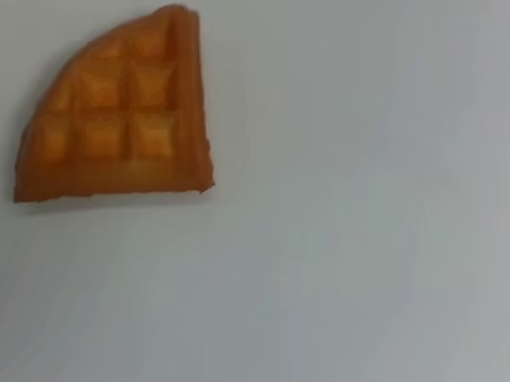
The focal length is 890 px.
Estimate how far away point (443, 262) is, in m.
0.40
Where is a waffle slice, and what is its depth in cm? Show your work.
Position in the image: (112, 112)
Edges: (38, 107), (203, 97)
Apparent span = sqrt((203 - 38)^2 + (107 - 97)^2) = 165 px
Physical span ≈ 6.9 cm
Depth = focal length * physical span / apparent span = 890 * 6.9 / 165 = 37.2 cm
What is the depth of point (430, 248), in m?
0.40
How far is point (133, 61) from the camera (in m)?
0.39
